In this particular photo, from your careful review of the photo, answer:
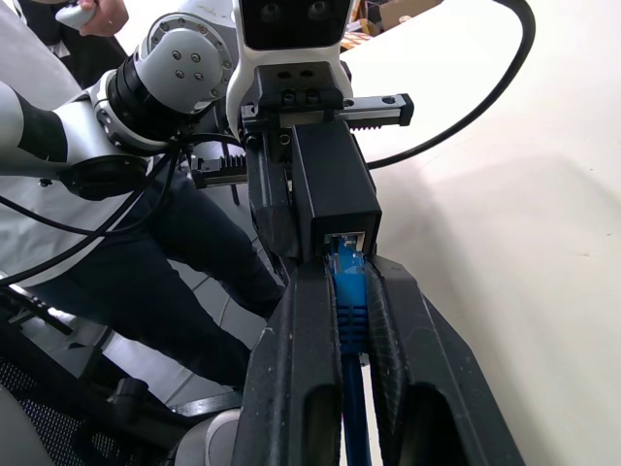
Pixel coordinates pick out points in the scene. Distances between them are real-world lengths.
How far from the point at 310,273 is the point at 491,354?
5.61 inches

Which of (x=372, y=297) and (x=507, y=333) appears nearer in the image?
(x=372, y=297)

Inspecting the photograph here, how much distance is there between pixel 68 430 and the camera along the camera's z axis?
0.49m

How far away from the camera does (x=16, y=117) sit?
0.775ft

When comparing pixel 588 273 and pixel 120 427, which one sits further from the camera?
pixel 120 427

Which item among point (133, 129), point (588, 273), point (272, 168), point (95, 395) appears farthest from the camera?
point (95, 395)

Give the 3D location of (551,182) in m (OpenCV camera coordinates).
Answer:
(0.153, -0.032, 0.236)

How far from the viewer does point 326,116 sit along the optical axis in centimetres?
15.2

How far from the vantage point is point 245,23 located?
0.452ft

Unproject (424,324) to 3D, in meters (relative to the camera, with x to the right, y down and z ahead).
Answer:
(0.021, 0.016, 0.067)

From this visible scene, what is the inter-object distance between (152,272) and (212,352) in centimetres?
24.3

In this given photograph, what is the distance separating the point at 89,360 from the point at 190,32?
56.1 centimetres

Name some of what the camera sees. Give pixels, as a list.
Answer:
- blue Ethernet cable (349, 309)
- person (92, 15)

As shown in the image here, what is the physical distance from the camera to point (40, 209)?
556mm

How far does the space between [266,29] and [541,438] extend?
0.625 feet

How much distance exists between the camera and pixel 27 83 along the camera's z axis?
0.54 m

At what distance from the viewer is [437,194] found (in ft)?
0.90

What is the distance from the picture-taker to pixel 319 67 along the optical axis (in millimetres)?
155
